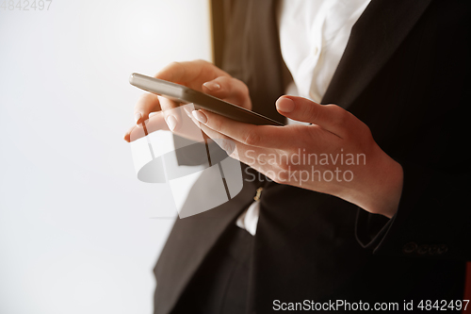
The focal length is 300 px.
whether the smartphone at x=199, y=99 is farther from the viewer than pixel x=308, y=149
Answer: no
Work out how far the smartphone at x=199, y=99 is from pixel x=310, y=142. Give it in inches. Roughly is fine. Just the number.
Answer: 5
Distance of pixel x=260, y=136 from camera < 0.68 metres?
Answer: yes
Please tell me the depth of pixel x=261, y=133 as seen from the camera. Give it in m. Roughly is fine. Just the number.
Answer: 0.27
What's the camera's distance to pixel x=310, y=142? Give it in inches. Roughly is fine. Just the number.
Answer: 12
